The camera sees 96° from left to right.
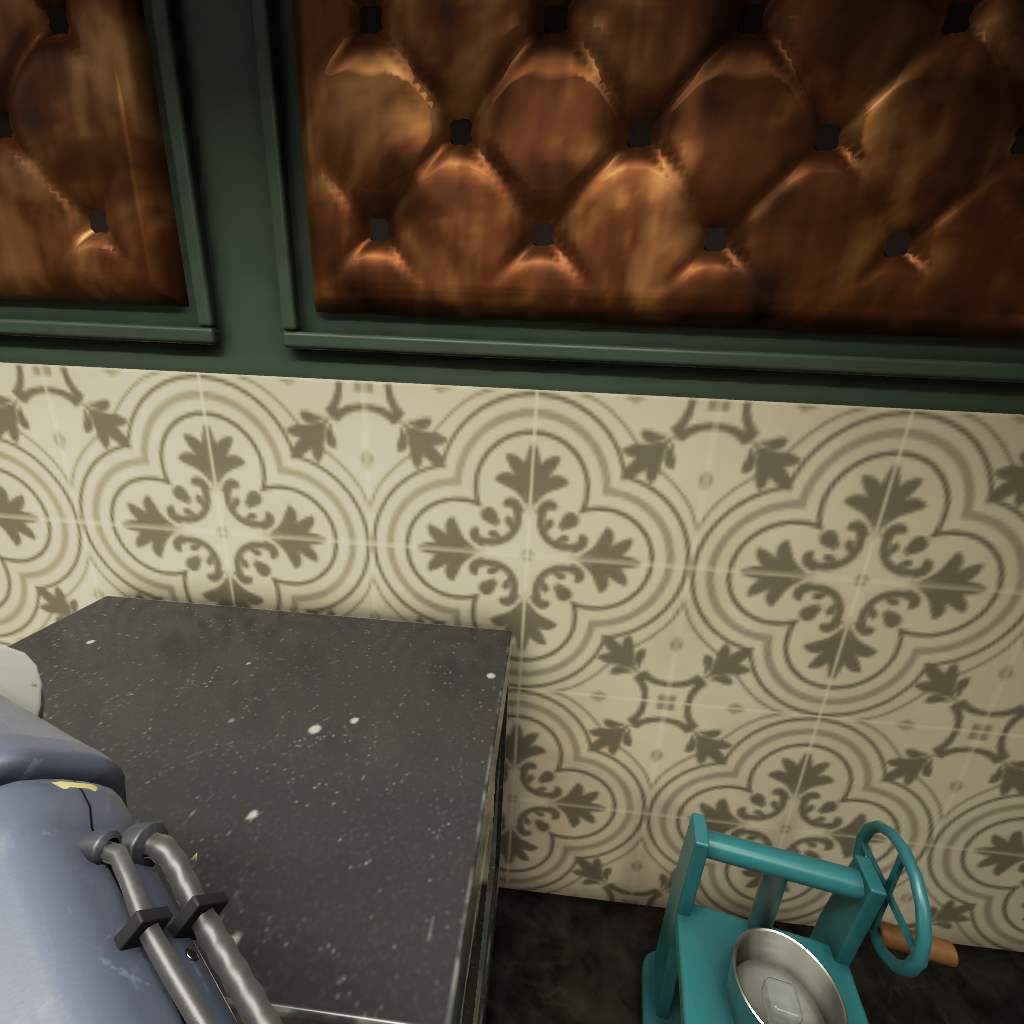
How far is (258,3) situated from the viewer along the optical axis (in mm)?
422

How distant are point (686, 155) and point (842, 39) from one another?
14.3cm

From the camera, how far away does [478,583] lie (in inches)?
23.44

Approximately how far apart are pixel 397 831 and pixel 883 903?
1.760 feet

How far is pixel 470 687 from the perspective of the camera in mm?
482

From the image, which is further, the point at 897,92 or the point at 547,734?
the point at 547,734

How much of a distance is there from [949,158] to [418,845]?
716 millimetres

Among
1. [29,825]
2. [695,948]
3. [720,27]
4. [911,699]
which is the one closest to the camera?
[29,825]

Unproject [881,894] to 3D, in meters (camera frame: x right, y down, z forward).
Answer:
(0.377, 0.390, 0.467)

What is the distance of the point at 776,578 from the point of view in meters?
0.56

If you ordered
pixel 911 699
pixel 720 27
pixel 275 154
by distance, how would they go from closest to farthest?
pixel 720 27 < pixel 275 154 < pixel 911 699

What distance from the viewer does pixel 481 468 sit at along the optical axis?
0.55 m

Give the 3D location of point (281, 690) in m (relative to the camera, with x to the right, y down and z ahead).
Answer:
(-0.234, 0.181, 0.465)

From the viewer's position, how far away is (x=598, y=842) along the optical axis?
712 millimetres

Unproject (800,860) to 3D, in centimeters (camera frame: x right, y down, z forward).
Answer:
(31.6, 38.1, 50.1)

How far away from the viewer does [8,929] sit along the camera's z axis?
10.0 cm

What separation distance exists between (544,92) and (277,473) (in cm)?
49.0

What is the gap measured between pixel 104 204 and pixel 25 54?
0.13 meters

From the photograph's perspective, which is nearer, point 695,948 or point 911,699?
point 695,948

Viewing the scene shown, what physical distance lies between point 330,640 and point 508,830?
44.1 centimetres

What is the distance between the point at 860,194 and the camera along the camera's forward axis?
0.42 metres

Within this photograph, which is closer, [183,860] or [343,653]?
[183,860]

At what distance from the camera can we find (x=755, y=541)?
0.55 meters
